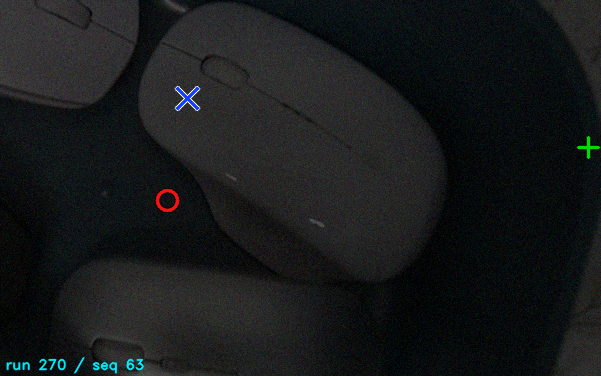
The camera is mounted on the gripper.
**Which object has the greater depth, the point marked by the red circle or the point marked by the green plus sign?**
point marked by the red circle

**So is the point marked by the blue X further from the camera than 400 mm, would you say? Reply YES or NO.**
NO.

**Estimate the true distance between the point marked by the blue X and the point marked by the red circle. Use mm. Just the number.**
37

